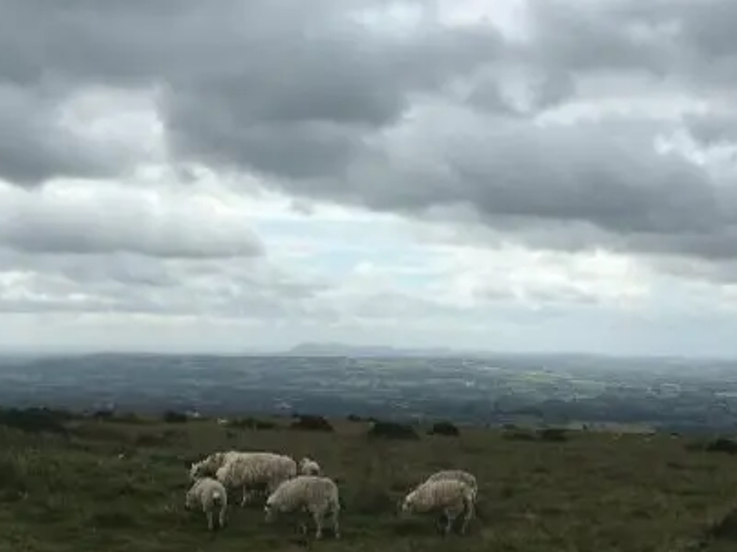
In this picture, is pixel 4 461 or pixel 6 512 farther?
pixel 4 461

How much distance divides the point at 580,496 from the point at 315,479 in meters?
9.93

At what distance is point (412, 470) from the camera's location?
34449 millimetres

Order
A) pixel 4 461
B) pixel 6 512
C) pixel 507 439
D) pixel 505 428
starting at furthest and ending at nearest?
pixel 505 428, pixel 507 439, pixel 4 461, pixel 6 512

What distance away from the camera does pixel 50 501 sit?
77.9ft

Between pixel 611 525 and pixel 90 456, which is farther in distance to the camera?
pixel 90 456

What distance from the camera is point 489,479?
107ft

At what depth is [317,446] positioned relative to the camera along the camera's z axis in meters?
42.8

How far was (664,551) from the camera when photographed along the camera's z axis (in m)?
20.3

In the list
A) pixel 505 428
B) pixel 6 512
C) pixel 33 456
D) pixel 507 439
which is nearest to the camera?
pixel 6 512

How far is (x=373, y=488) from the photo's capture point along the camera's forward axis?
26919 millimetres

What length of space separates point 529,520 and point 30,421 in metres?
31.5

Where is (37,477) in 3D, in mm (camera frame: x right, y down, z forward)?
(-8954, 5470, 26318)

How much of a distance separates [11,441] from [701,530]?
2548 centimetres

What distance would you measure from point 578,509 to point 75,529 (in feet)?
43.1

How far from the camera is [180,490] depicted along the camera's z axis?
90.3 feet

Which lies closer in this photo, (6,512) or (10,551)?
(10,551)

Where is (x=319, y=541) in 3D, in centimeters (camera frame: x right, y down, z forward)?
(-108, 579, 2127)

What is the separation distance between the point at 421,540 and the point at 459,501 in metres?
2.19

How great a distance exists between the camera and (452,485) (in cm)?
2362

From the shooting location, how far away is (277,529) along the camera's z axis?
22788 millimetres

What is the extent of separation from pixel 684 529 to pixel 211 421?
37.8 meters

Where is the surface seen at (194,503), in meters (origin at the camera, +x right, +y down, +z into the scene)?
(-4.29, 5.62, 24.08)
